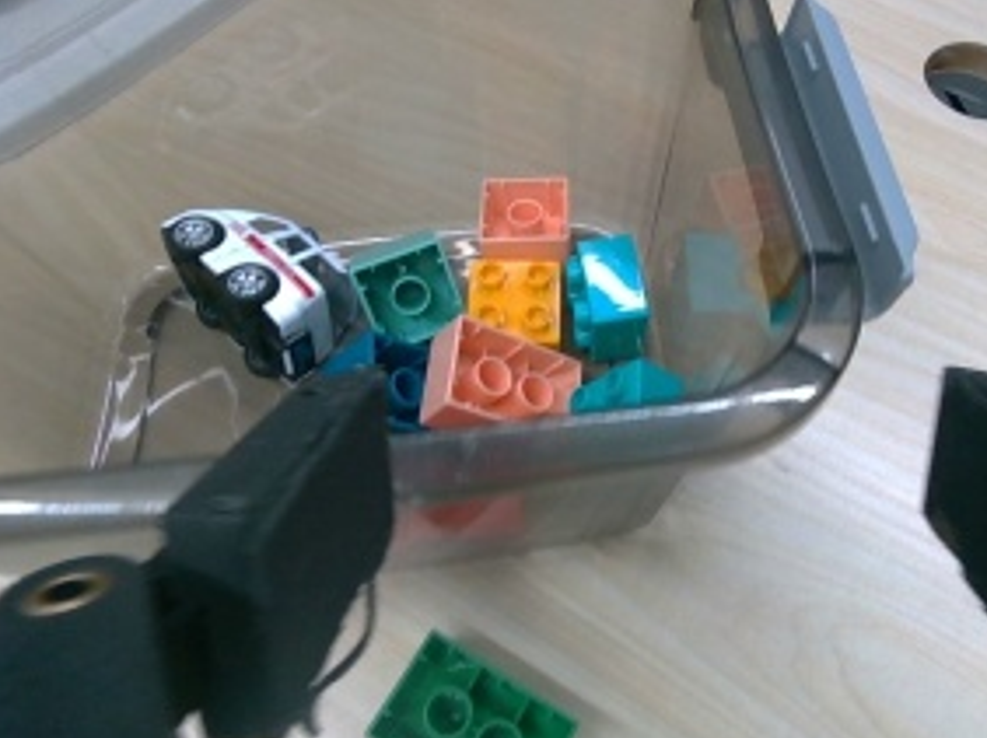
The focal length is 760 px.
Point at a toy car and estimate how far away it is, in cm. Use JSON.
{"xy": [264, 278], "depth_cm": 23.6}
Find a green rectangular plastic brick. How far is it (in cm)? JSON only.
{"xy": [467, 729], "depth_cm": 20.5}
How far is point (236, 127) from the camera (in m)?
0.326
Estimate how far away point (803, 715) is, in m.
0.223
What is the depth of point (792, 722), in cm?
22.2
